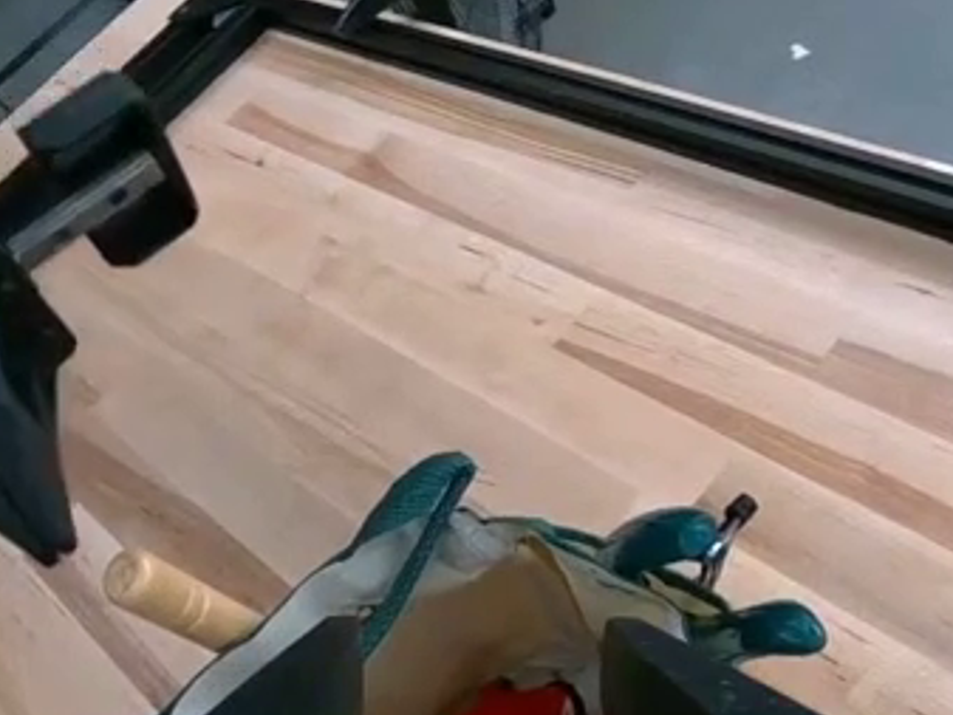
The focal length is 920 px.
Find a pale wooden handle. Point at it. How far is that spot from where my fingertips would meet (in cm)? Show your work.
Where the fingertips would meet: pixel (499, 646), depth ≈ 10.9 cm
Pale wooden handle: pixel (156, 592), depth ≈ 26.5 cm
Forward = object depth - fingertip depth = 26.5 - 10.9 = 15.6 cm
Right of the fingertips ≈ -8.4 cm
Down from the fingertips ≈ 1.1 cm
Distance = √(forward² + right² + down²) = √(15.6² + (-8.4)² + 1.1²) = 17.8 cm
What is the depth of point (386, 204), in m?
0.573
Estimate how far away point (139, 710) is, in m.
0.451
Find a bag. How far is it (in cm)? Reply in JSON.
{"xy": [484, 594], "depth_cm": 28.3}
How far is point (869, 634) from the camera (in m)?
0.355
